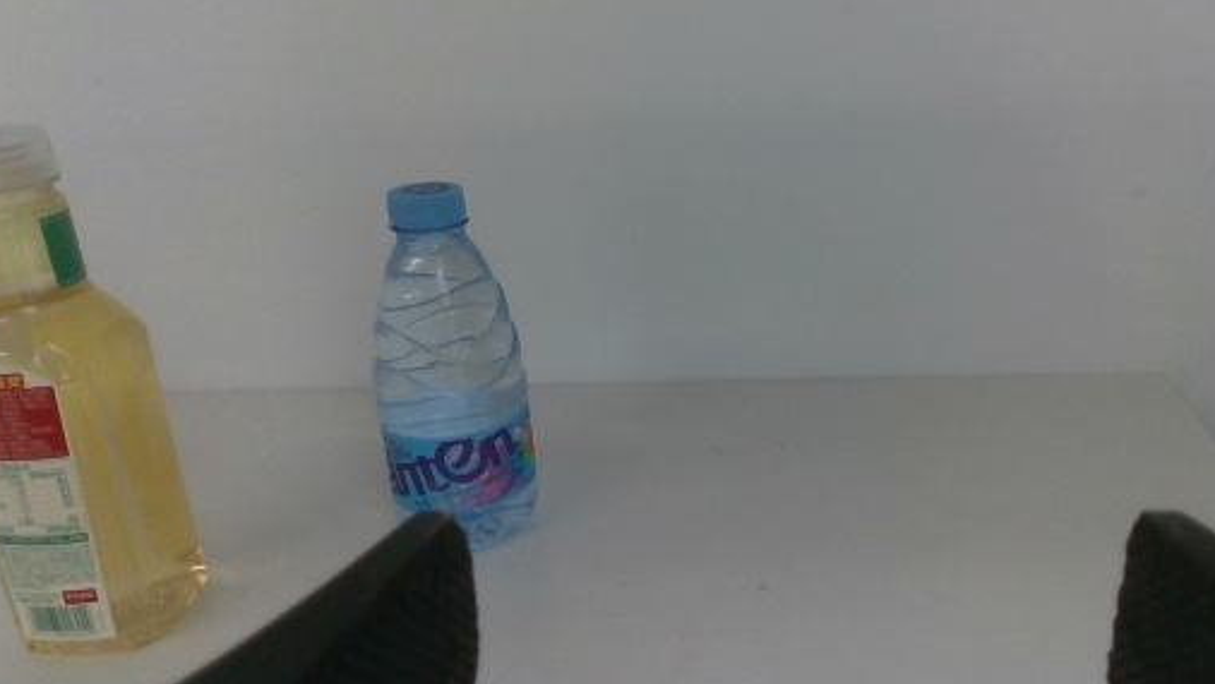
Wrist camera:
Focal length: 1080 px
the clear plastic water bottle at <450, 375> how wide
Approximately 62mm
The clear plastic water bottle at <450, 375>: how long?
Approximately 158mm
